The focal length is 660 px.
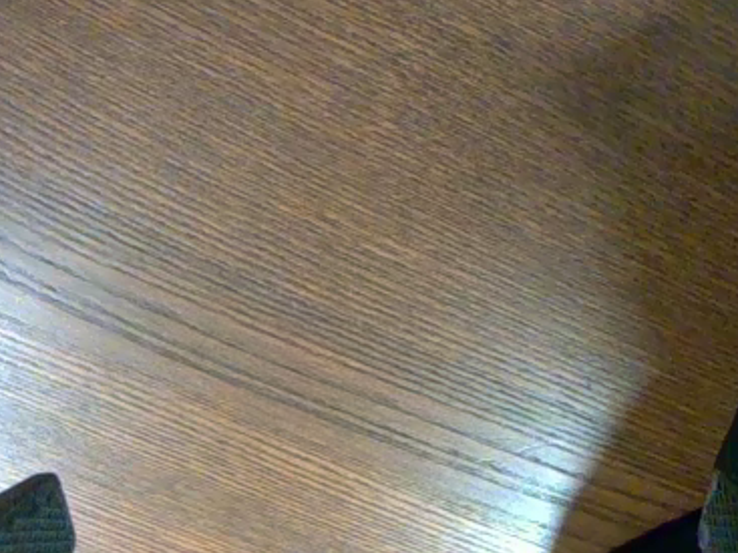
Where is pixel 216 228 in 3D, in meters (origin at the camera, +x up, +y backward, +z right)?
(0.013, -0.184, -0.042)

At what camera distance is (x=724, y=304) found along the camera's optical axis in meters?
0.183

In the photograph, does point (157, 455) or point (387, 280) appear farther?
point (157, 455)

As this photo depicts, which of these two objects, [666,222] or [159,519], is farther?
[159,519]

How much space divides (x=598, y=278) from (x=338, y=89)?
0.089 metres

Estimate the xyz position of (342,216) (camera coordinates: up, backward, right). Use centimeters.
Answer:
(1.7, -18.1, -0.7)

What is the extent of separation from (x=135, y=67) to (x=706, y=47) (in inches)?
5.80

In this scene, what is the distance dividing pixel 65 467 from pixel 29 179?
9.3 centimetres

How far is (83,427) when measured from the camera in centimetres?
20.7

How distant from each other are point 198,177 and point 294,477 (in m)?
0.098

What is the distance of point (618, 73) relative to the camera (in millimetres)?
165

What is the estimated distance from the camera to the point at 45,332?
0.647ft

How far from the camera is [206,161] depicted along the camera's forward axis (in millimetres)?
179

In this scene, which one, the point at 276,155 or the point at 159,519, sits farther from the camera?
the point at 159,519

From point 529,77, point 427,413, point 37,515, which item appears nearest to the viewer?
point 37,515

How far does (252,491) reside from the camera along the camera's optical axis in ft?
0.694

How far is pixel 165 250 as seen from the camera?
0.187 m

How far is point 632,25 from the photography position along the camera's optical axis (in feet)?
0.531

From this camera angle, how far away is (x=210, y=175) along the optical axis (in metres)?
0.180

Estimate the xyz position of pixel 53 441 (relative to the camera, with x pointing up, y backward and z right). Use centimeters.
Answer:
(-5.2, -20.9, -10.0)

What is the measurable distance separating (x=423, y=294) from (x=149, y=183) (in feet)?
0.269

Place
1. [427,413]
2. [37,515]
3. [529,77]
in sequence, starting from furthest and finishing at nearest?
[427,413], [529,77], [37,515]

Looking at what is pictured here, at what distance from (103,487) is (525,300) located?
0.147 metres
